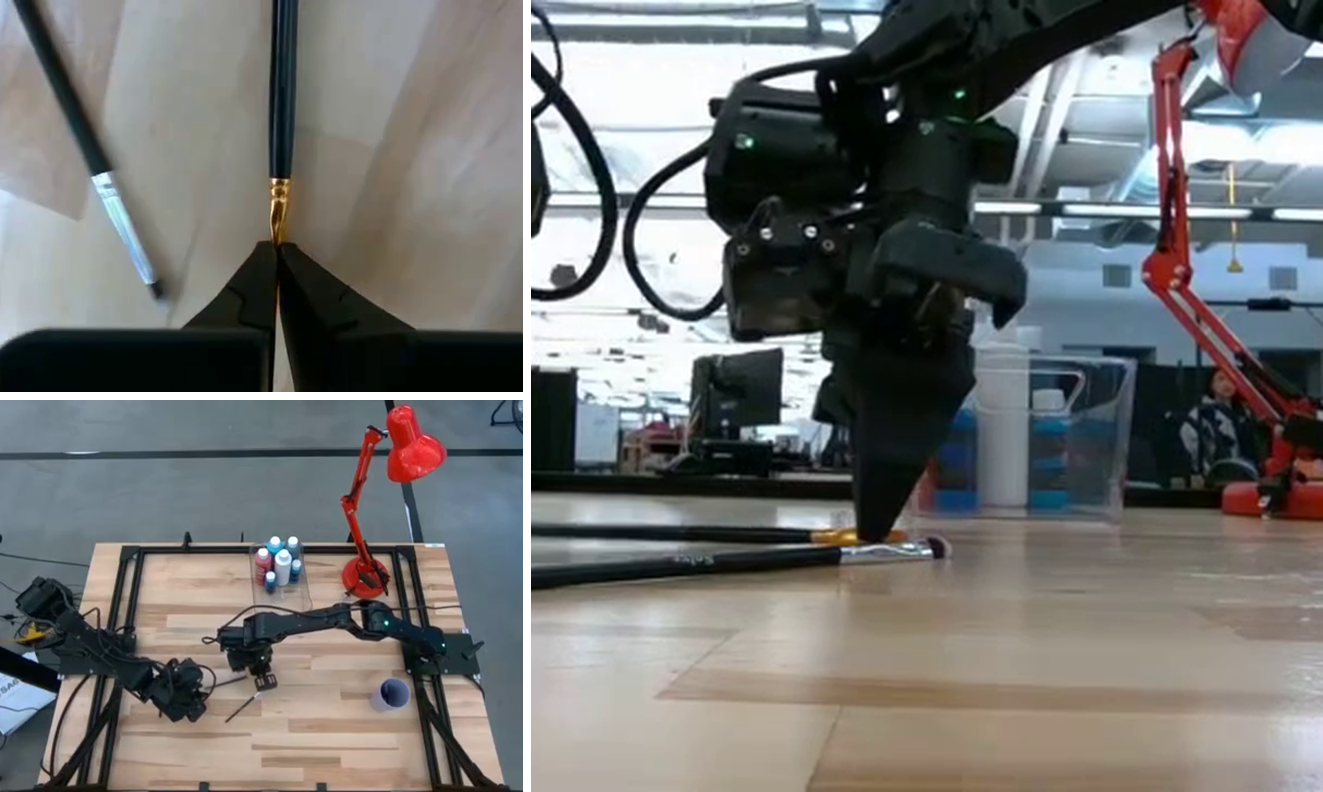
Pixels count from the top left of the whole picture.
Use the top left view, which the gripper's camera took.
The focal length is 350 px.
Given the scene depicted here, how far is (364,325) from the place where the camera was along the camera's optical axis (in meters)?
0.061

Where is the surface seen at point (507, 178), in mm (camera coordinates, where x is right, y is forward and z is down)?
(64, 95, -5)

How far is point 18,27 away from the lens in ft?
0.383

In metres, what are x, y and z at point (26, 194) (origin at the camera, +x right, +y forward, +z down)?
(-0.088, 0.127, -0.001)

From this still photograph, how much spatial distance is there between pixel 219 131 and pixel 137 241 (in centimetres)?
4.8

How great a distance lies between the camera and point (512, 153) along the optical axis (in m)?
0.093

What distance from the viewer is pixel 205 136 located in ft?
0.359

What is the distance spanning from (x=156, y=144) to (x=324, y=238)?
0.199 ft

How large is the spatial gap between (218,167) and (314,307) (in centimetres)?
5.7

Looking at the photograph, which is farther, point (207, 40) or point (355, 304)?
point (207, 40)

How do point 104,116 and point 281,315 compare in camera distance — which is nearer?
point 281,315

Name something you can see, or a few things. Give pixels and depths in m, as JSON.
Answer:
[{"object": "silver ferrule", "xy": [118, 212], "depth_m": 0.120}, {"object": "gold ferrule", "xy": [275, 196], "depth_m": 0.105}]

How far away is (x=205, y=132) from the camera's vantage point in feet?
0.359

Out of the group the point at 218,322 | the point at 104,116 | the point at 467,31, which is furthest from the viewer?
the point at 104,116

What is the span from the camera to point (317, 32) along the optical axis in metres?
0.098

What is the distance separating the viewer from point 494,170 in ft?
0.312

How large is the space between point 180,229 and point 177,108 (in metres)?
0.040

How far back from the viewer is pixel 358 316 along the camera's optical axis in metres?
0.064
